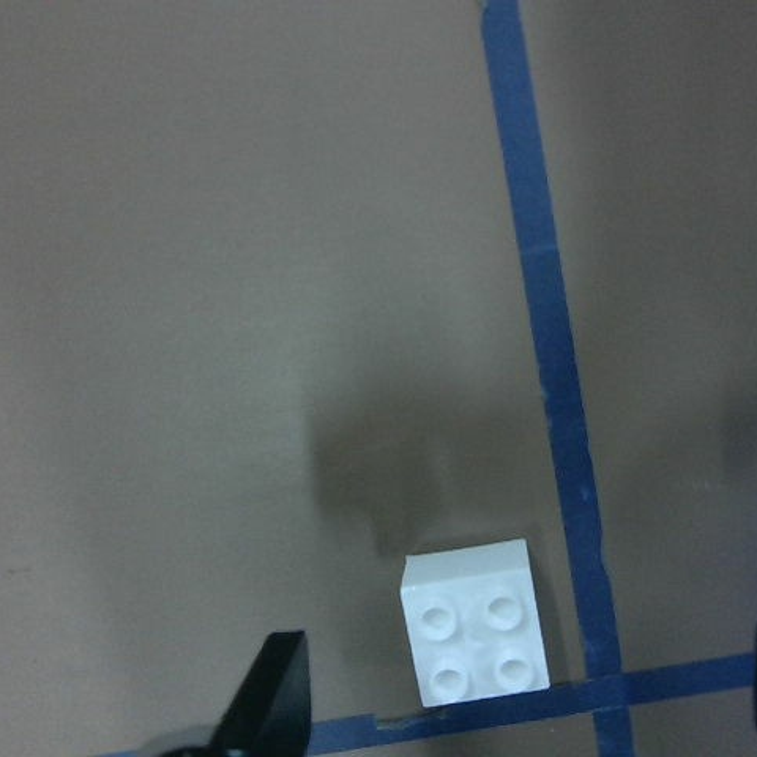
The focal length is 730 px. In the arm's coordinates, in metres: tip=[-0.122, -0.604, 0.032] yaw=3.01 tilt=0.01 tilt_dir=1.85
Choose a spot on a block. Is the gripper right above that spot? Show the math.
Block: at (478, 622)
Where the gripper would land: (521, 613)
Error right in the picture ≈ -0.011 m
Error up in the picture ≈ -0.002 m
Picture right, in the arm's axes = (cos(yaw), sin(yaw)) = (cos(3.01), sin(3.01)) = (-0.991, 0.131)
Picture up, in the arm's axes = (-sin(yaw), cos(yaw)) = (-0.131, -0.991)
Move = error right × picture right + error up × picture up = -0.011 × (-0.991, 0.131) + (-0.002) × (-0.131, -0.991) = (0.011, 0.001) m
Goal = tip + move = (-0.122, -0.604) + (0.011, 0.001) = (-0.111, -0.603) m
Distance to move = √(0.011² + 0.001²) = 0.011 m
Lined up (within 0.02 m)? 0.011 < 0.02, so yes
